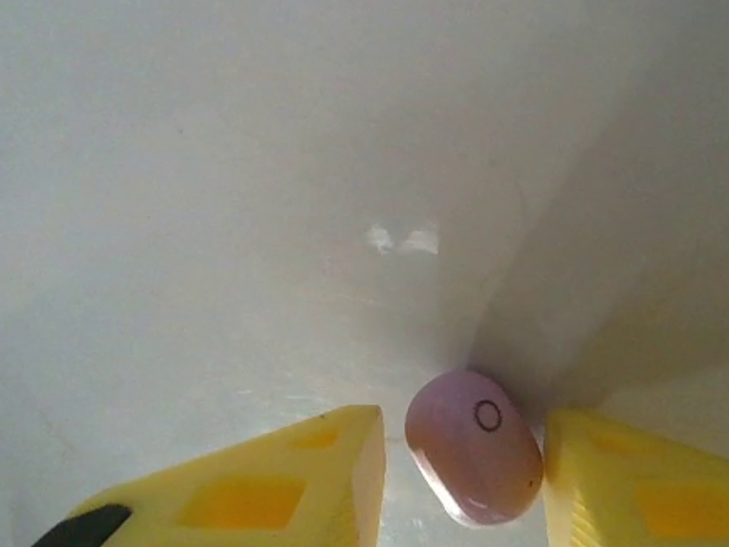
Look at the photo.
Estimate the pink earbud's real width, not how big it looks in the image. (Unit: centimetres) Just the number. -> 1.6
